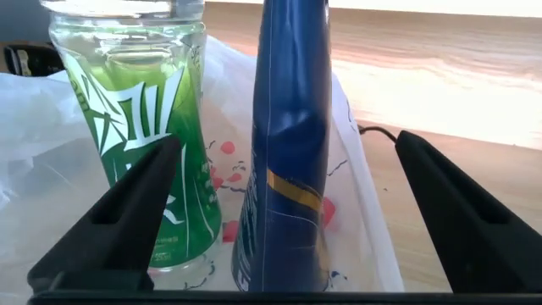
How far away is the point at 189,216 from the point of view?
0.608 feet

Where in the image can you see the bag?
(34, 169)

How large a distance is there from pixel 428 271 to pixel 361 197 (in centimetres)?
10.2

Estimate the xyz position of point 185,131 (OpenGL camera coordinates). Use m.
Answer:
(-0.049, 0.012, -0.161)

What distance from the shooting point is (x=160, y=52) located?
128 mm

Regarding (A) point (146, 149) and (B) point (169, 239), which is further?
(B) point (169, 239)

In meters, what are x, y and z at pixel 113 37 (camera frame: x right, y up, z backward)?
(-0.068, 0.049, -0.119)

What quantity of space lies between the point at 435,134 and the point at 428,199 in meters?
0.404

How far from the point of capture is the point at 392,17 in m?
0.400

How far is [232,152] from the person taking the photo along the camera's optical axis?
296mm

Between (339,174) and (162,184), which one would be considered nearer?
(162,184)

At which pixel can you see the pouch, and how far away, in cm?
(292, 127), 8.7 cm

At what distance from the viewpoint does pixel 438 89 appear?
16.61 inches

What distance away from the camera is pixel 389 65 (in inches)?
16.86

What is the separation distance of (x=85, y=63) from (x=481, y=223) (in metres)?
0.162

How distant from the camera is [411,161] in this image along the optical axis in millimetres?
112

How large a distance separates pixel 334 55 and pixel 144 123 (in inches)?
14.61

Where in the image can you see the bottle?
(145, 127)

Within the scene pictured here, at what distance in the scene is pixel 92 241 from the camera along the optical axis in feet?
0.224

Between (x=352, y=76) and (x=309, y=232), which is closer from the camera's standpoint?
(x=309, y=232)
